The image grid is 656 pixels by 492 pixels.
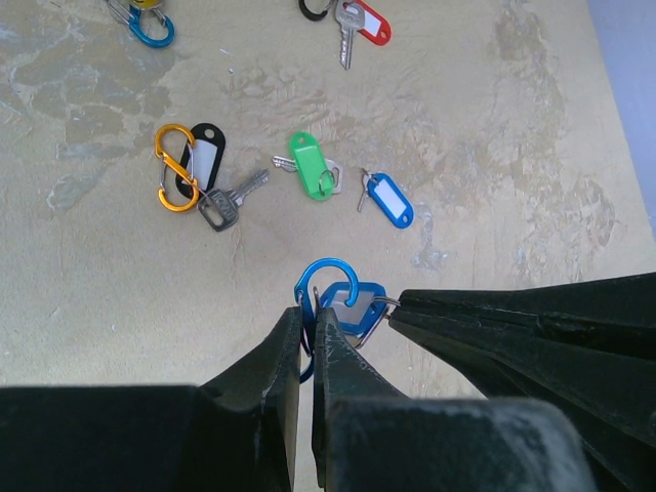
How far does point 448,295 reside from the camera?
120 mm

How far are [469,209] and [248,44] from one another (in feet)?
0.719

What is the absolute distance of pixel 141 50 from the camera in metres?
0.231

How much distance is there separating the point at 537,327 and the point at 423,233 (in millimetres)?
225

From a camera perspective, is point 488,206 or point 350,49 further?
point 488,206

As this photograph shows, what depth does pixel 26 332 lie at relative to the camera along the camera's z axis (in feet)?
0.645

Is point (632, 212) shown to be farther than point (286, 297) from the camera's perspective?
Yes

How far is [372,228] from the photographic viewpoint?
11.73 inches

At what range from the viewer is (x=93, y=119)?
0.217 metres

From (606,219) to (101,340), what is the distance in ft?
1.647

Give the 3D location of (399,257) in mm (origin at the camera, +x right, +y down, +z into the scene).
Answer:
(51, 6, 308)

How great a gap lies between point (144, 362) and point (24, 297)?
0.219 ft

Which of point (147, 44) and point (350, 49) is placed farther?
point (350, 49)

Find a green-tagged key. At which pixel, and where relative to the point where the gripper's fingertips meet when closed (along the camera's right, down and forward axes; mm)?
[311,166], offset (-7, -81, 124)

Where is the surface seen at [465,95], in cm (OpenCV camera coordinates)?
(11.9, -13.7, 35.4)

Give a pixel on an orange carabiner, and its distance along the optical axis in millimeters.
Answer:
[174, 166], 228 millimeters

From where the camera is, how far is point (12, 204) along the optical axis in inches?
7.78

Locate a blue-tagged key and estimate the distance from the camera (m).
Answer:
(390, 198), 0.303 m

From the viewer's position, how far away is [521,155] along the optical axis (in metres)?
0.385

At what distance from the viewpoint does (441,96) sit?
1.117ft

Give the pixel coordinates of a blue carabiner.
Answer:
[326, 264]

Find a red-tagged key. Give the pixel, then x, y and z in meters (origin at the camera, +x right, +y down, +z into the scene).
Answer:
(361, 23), at (0.021, -0.173, 0.302)

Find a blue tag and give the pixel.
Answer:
(354, 308)
